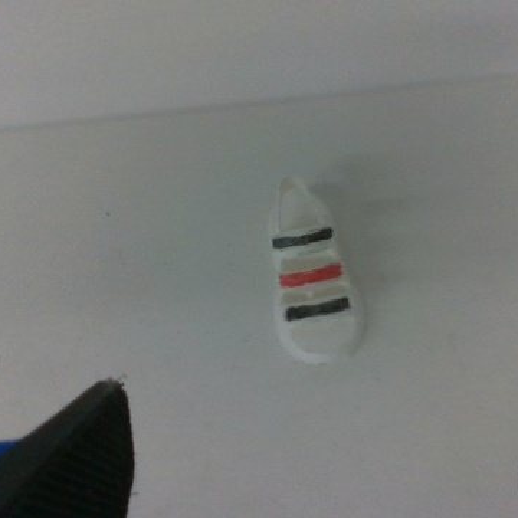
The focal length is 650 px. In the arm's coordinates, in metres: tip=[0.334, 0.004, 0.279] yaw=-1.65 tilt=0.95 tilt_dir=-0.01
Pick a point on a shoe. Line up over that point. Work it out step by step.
Shoe: at (314, 274)
Spot straight below the gripper: below the image
Offset right in the image ~ -0.017 m
Offset up in the image ~ 0.195 m
Image right, in the arm's axes = (cos(yaw), sin(yaw)) = (cos(-1.65), sin(-1.65)) = (-0.079, -0.997)
Image up, in the arm's axes = (-sin(yaw), cos(yaw)) = (0.997, -0.079)
Move = offset right * image right + offset up * image up = -0.017 * (-0.079, -0.997) + 0.195 * (0.997, -0.079) = (0.196, 0.002) m
New position = tip + move = (0.334, 0.004) + (0.196, 0.002) = (0.530, 0.006) m
Distance to move = sqrt(0.196**2 + 0.002**2) = 0.196 m
Lined up to begin with (within 0.02 m)? 0.196 >= 0.02, so no
